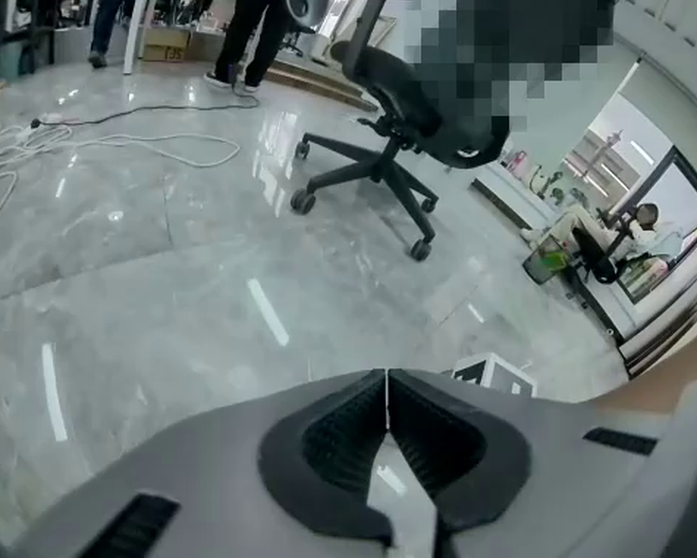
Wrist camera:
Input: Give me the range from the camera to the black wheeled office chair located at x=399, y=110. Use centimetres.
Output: 45.6 centimetres
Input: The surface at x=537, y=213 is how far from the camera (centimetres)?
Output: 181.6 centimetres
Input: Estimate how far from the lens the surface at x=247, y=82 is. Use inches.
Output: 47.8 inches
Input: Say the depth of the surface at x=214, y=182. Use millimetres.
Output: 564 millimetres
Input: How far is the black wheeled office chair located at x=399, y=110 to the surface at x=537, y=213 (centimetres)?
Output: 236.8 centimetres
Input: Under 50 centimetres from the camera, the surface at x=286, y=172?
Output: No
